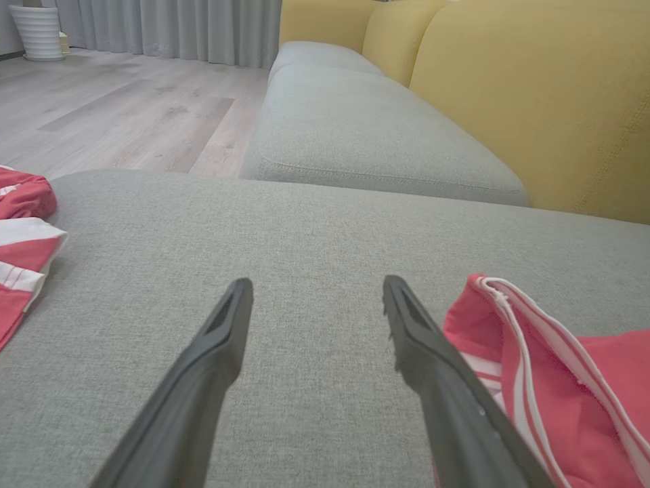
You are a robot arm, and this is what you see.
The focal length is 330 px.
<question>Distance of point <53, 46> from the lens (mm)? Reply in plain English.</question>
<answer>The camera is separated from point <53, 46> by 2509 mm.</answer>
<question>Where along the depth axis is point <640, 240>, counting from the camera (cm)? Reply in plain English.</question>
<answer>The depth of point <640, 240> is 41.9 cm.</answer>
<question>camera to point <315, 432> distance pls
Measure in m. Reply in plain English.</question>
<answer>Point <315, 432> lies at roughly 0.169 m from the camera.</answer>
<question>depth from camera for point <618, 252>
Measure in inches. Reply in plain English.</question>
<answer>From the viewpoint of this photo, point <618, 252> is 14.6 in away.</answer>
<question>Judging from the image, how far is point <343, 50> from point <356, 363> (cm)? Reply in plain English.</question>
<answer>A straight line from point <343, 50> to point <356, 363> would be 244.2 cm long.</answer>
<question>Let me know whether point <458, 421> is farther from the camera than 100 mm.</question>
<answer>No</answer>
